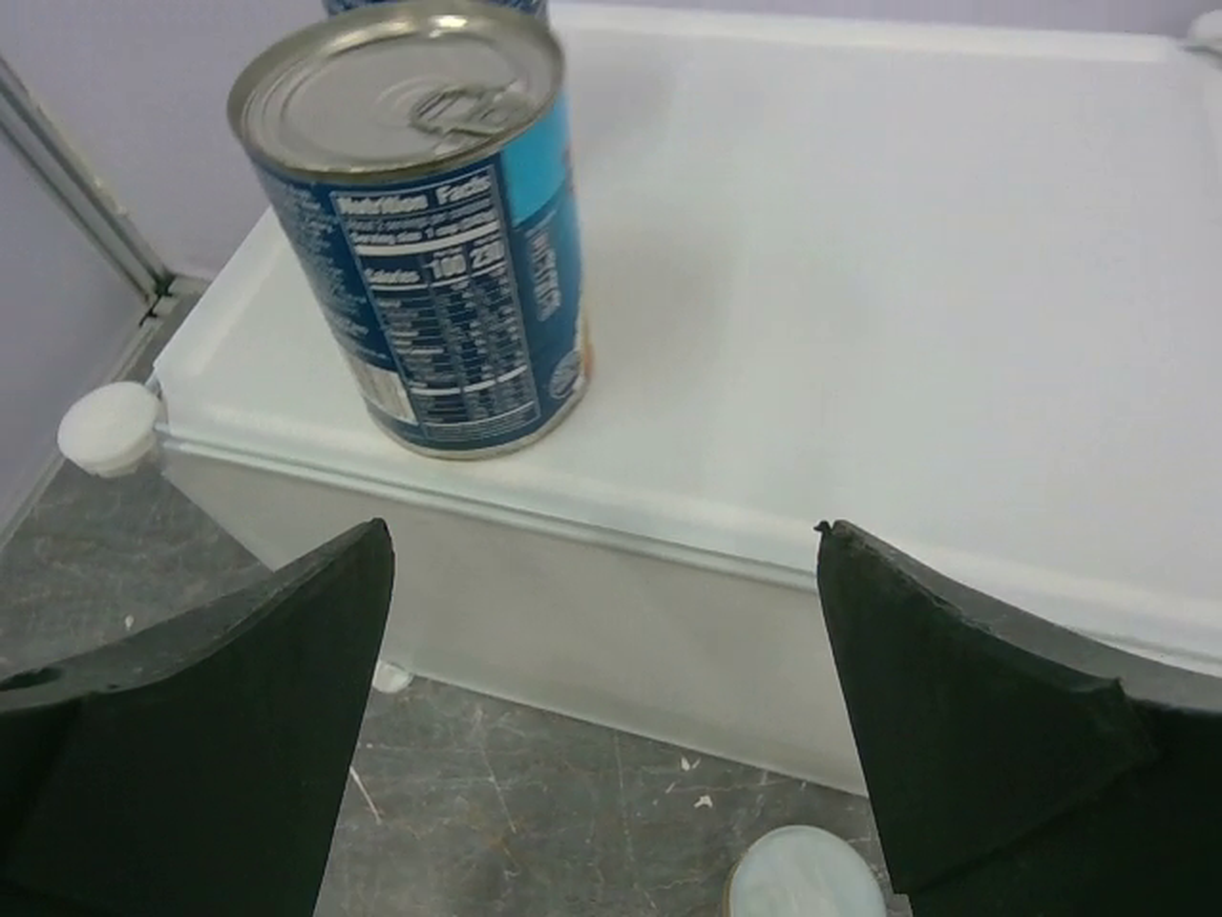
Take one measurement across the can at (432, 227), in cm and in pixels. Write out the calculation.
Physical span ≈ 7.6 cm
Opposite edges: (313, 285), (569, 162)
Span in the image = √((569 − 313)² + (285 − 162)²) = 284 px
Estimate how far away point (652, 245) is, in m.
0.302
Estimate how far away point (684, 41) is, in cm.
37.5
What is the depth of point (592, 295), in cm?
29.1
